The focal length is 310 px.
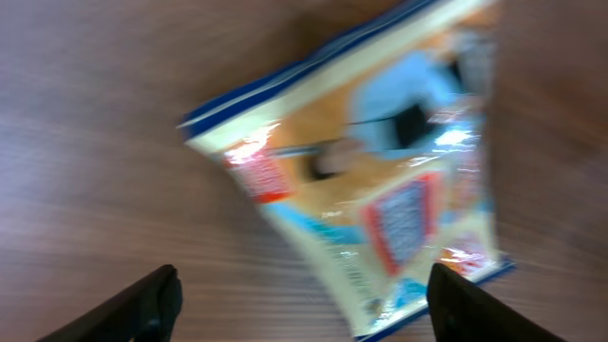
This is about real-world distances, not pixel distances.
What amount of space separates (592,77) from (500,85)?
83 mm

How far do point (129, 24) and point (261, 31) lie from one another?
0.05 m

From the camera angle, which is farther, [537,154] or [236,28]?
[537,154]

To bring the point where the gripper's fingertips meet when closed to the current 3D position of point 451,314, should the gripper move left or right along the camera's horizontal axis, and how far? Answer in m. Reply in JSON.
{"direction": "right", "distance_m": 0.040}

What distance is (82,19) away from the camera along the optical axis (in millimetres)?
115

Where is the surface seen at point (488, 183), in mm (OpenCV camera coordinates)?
(139, 9, 232)

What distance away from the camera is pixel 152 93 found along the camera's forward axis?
0.13m

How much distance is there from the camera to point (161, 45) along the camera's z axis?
12.7 centimetres

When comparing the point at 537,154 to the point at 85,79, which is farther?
the point at 537,154

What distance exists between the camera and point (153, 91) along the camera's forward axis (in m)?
0.13

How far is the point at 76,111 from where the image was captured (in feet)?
0.42

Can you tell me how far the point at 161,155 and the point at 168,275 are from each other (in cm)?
7.6

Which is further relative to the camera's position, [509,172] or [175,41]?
[509,172]

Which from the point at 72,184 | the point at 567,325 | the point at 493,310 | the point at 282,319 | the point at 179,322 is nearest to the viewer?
the point at 493,310

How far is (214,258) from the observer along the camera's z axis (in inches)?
7.26

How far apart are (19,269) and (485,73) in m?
0.27

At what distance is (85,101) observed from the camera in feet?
0.42

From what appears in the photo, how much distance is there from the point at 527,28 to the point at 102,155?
0.24 m

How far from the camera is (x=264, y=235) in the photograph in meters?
0.19

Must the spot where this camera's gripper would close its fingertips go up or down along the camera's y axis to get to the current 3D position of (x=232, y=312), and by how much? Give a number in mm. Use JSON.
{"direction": "down", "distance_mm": 62}

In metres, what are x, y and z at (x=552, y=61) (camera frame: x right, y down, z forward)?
(0.160, -0.071, 0.196)

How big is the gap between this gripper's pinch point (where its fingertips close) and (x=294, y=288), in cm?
13.2

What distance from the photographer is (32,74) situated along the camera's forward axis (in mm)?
118

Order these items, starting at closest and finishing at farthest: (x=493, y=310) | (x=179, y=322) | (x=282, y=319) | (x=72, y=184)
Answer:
(x=493, y=310)
(x=72, y=184)
(x=179, y=322)
(x=282, y=319)

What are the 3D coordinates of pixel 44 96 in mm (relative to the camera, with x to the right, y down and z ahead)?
(-104, -30, 122)

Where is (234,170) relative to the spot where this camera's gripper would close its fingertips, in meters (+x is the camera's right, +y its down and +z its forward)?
(-0.036, -0.034, 0.067)

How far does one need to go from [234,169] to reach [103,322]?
0.10m
